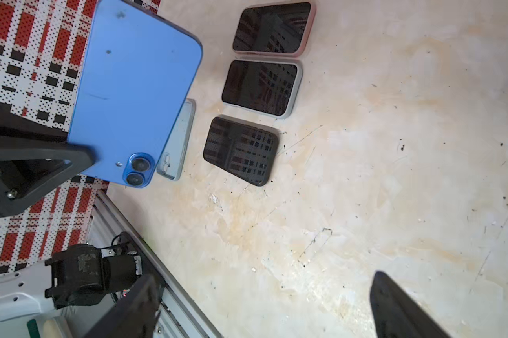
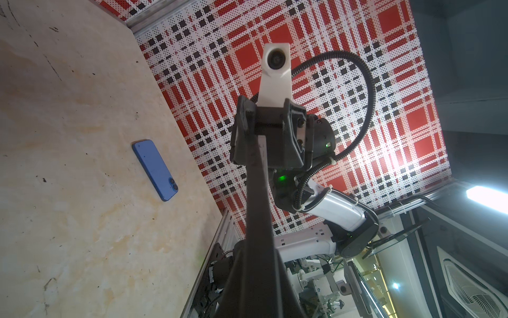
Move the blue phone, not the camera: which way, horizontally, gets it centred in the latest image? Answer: right
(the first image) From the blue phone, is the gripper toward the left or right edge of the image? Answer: right
